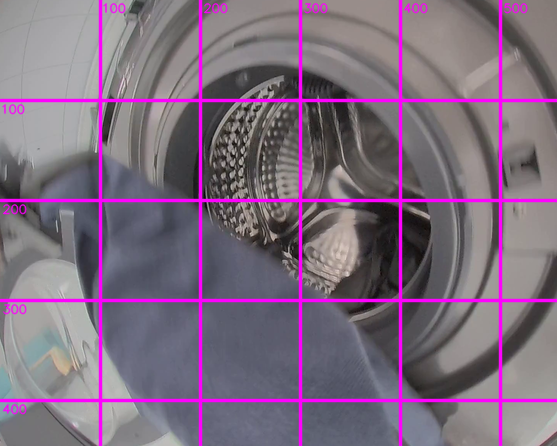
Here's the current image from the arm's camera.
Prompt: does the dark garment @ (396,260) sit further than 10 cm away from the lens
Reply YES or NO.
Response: YES

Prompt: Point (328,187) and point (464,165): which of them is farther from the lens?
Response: point (328,187)

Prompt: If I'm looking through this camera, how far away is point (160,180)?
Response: 22.1 cm

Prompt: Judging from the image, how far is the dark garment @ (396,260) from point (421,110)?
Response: 21.1 cm

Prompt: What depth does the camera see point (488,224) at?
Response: 7.0 cm

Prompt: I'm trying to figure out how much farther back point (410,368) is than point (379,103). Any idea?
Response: 3.7 cm

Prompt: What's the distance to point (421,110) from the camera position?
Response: 7.5 cm

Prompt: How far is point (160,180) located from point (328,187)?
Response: 30.6 cm

